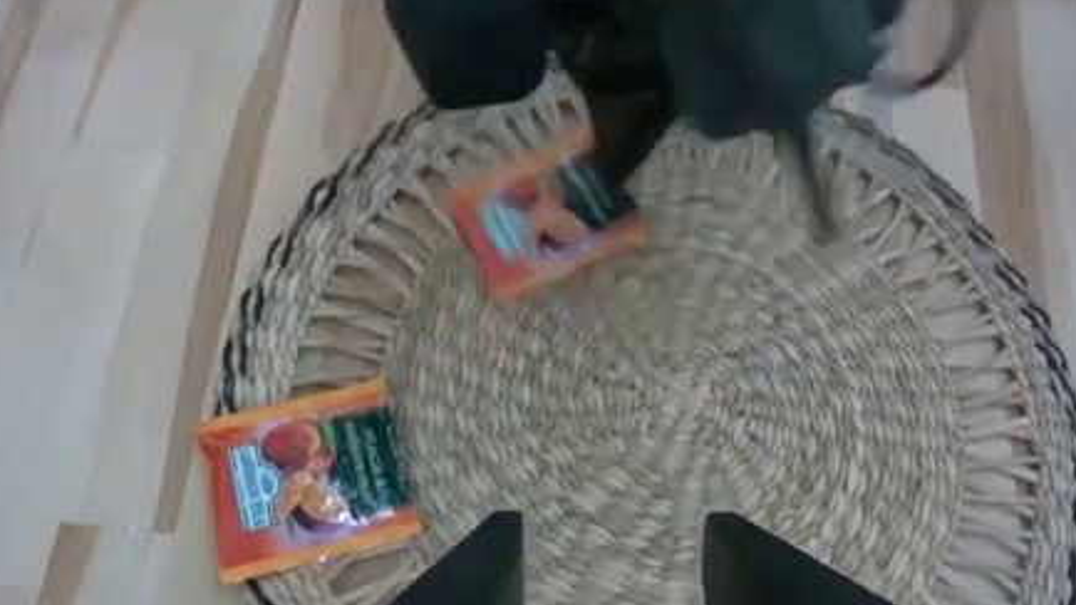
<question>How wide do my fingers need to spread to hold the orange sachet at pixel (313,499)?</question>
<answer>Approx. 7.2 centimetres</answer>
